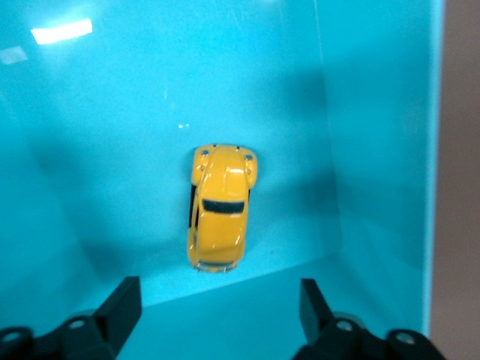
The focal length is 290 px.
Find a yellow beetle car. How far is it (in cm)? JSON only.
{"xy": [223, 172], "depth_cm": 20.5}
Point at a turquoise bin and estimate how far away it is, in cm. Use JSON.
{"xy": [115, 86], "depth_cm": 20.4}
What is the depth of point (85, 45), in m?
0.192
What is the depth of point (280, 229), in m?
0.268
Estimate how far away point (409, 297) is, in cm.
18.4
